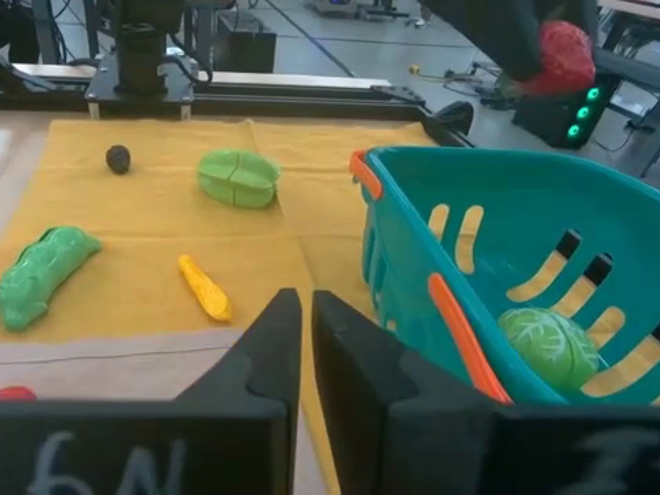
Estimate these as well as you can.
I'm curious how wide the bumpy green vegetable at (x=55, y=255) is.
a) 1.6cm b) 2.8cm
b
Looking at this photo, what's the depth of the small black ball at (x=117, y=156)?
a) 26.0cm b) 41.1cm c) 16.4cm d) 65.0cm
b
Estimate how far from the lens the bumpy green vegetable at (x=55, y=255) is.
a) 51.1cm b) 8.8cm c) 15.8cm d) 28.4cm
d
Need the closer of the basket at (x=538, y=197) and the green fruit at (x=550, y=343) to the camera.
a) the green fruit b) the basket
a
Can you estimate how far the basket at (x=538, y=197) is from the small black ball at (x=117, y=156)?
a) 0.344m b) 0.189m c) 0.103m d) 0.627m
a
